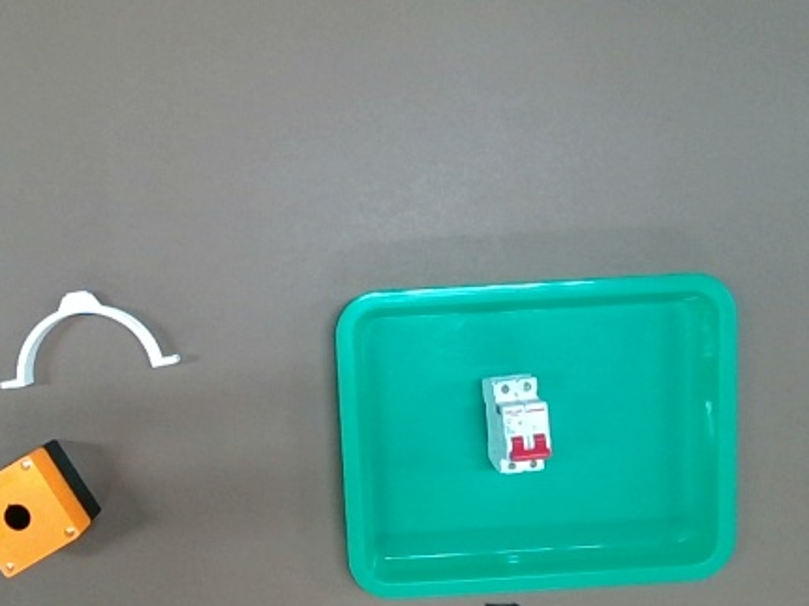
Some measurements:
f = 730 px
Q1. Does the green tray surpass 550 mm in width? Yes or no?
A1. No.

